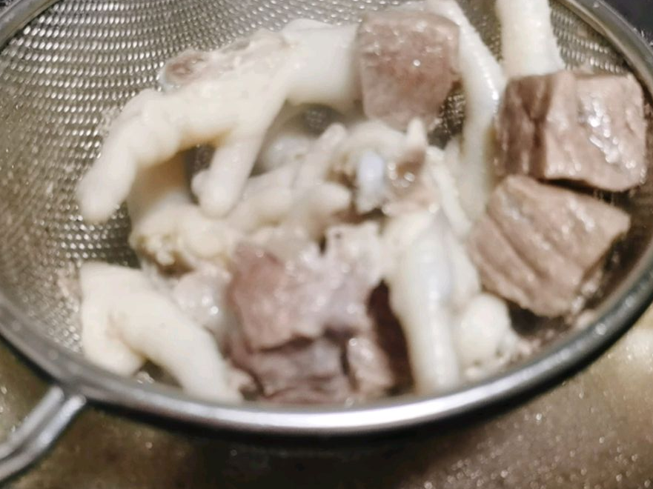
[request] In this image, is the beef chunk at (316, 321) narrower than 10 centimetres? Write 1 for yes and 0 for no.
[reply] 1
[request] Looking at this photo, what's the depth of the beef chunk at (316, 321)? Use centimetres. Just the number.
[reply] 28.7
